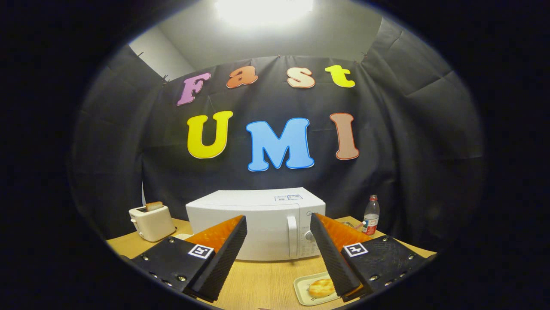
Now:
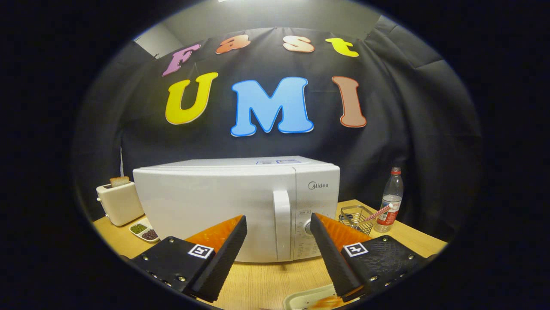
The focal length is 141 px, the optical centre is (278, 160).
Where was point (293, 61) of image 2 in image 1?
[296, 99]
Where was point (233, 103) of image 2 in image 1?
[248, 142]
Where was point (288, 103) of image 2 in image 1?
[294, 143]
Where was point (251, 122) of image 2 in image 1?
[264, 160]
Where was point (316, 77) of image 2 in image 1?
[316, 116]
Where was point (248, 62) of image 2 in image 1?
[257, 100]
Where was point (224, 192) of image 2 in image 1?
[260, 219]
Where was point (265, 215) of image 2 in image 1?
[282, 230]
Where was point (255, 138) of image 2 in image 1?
[268, 172]
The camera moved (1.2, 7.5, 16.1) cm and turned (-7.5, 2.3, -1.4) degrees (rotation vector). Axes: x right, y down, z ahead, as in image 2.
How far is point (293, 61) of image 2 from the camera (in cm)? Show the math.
Match in image 1: (296, 99)
Lens distortion: too large to triangulate
Depth ≈ 53.2 cm
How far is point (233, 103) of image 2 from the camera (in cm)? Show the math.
Match in image 1: (248, 142)
Lens distortion: too large to triangulate
Depth ≈ 53.1 cm
